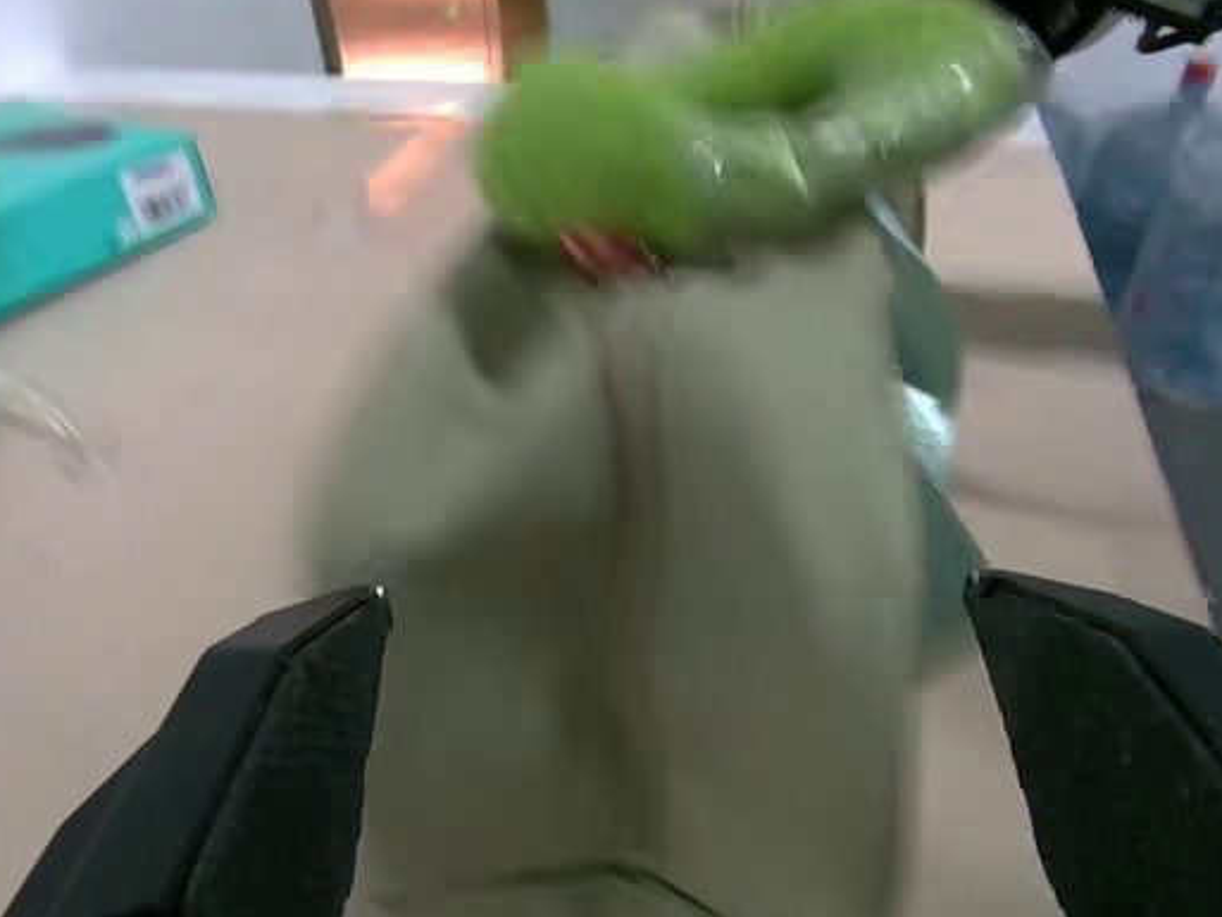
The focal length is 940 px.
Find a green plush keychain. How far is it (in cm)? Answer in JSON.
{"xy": [737, 144], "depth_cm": 11.8}
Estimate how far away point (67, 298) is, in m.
0.460
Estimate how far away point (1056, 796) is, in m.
0.085
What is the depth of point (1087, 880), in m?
0.079
